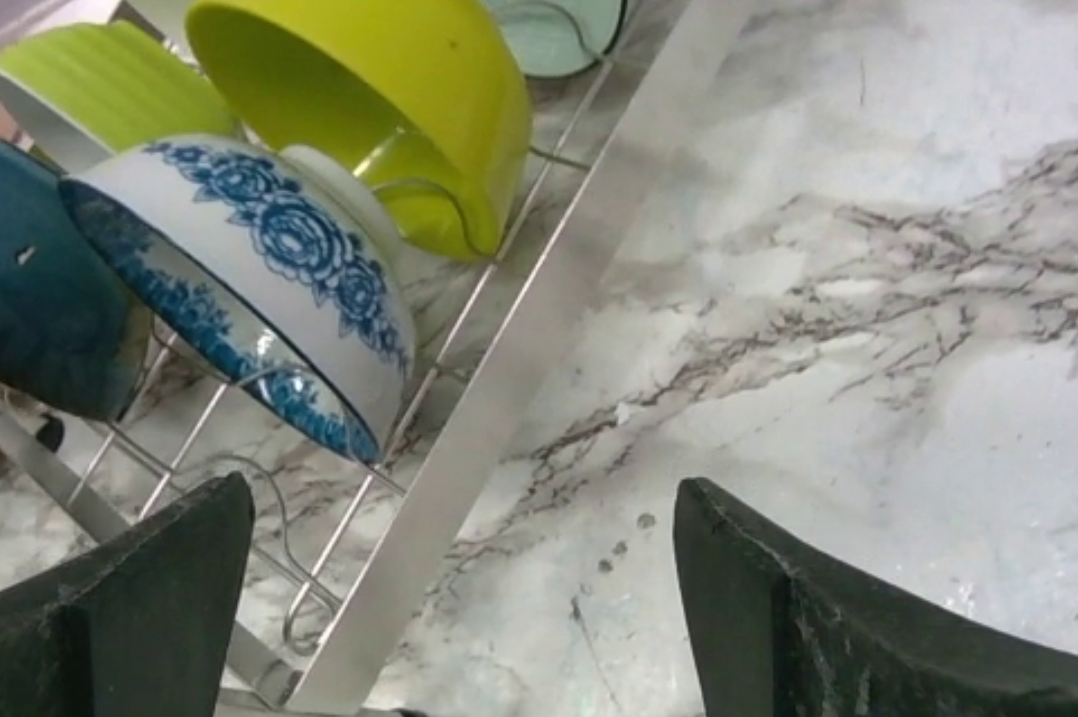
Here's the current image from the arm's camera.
The real width of the blue-and-white floral bowl is roughly 93 millimetres.
The range from the camera to the blue-and-white floral bowl is 211 millimetres.
